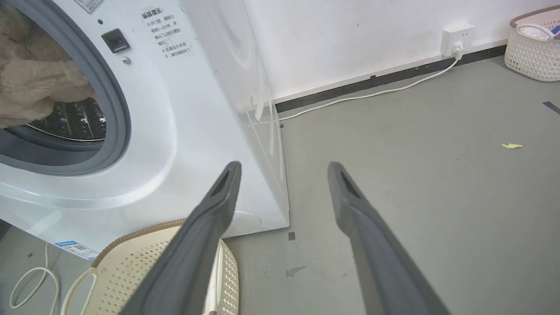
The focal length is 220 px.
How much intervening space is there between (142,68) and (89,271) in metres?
0.44

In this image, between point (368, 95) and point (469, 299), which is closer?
point (469, 299)

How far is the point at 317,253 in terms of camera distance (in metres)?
0.49

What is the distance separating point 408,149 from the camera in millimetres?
612

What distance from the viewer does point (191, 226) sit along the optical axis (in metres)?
0.07

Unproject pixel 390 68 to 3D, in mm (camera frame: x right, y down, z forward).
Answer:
(418, -324, 789)

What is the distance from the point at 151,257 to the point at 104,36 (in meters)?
0.48

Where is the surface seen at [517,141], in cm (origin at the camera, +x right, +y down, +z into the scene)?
(63.2, -3.6, 53.3)

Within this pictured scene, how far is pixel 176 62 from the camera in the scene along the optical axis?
23.8 centimetres

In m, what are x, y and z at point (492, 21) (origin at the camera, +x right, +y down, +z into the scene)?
(0.765, -0.478, 0.715)

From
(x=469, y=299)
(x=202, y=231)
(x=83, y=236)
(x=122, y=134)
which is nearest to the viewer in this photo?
(x=202, y=231)

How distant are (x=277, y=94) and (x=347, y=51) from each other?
29.7cm

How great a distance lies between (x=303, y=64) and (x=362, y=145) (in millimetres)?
359

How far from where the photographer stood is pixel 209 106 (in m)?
0.28

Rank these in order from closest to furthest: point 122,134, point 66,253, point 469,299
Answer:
point 122,134
point 469,299
point 66,253

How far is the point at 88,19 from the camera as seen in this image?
0.22m

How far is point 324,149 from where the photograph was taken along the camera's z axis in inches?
27.58

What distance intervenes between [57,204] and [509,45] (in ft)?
4.52

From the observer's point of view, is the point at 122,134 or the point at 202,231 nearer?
the point at 202,231

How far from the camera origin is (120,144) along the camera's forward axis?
0.34 meters

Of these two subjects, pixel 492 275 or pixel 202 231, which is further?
pixel 492 275

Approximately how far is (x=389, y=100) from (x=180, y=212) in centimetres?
76.3

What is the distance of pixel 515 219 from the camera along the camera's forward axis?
1.371ft
